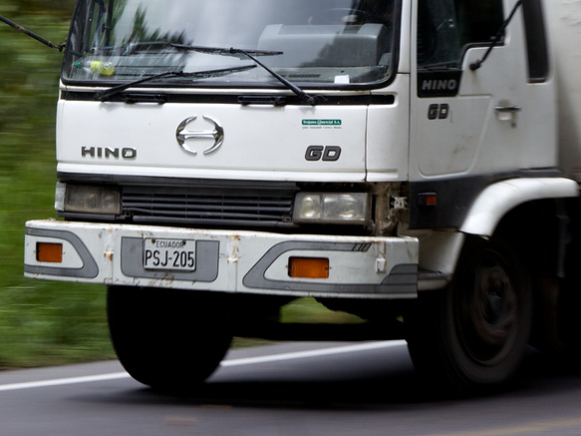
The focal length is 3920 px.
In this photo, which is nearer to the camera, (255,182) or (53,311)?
(255,182)

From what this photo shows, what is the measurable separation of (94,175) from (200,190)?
32.8 inches

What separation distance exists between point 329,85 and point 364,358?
4496 millimetres

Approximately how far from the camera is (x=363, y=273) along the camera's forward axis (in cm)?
1682

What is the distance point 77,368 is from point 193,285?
3.40m

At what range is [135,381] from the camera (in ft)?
64.7

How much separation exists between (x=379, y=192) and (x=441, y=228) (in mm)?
668

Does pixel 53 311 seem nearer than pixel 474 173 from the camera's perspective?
No

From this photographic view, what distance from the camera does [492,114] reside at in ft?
59.4

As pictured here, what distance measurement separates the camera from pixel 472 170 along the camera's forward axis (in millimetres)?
17947

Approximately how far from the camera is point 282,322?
1856 centimetres

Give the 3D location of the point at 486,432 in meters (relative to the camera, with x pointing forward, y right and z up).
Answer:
(16.59, 0.83, -0.90)

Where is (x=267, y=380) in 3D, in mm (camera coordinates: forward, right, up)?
(19914, -117, -824)

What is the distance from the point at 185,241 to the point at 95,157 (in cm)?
95

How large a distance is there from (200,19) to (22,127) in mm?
10999

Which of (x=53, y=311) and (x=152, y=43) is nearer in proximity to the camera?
(x=152, y=43)

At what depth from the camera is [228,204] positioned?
17.5 meters

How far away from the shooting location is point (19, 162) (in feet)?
88.8

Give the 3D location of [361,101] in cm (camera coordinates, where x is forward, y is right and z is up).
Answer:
(1703, 31, 51)

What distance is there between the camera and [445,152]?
693 inches

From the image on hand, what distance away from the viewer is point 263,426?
1705 cm
